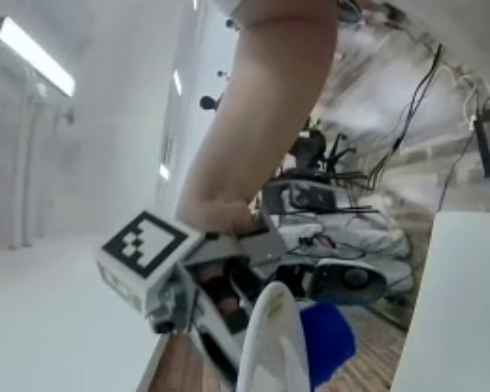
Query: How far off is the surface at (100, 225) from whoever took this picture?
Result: 3522 mm
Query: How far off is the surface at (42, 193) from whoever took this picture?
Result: 2640 mm
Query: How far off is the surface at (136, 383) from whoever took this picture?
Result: 481 mm
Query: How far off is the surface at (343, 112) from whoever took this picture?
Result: 3237 mm
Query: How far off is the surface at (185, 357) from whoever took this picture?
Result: 878 mm
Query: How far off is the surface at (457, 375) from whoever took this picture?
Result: 453 mm
